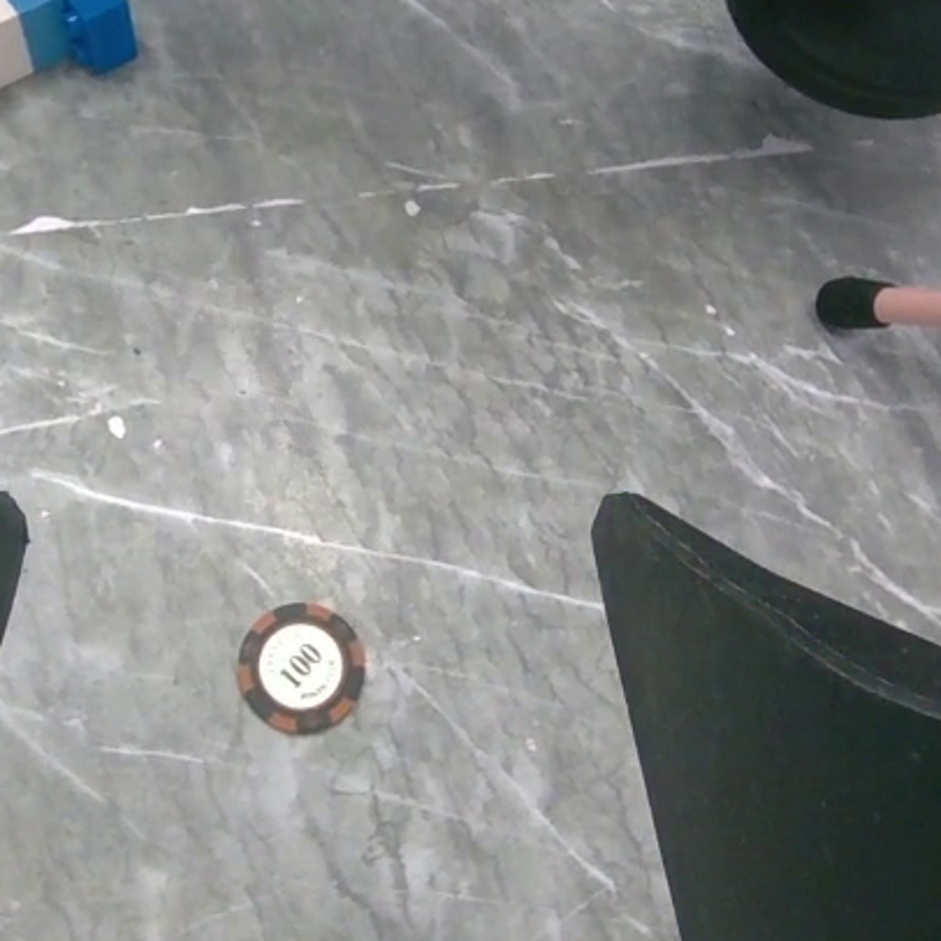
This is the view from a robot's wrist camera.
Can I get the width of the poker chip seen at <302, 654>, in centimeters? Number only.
4.0
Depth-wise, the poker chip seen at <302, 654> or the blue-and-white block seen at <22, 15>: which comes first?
poker chip
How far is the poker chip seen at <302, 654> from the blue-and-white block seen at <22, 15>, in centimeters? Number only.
25.9
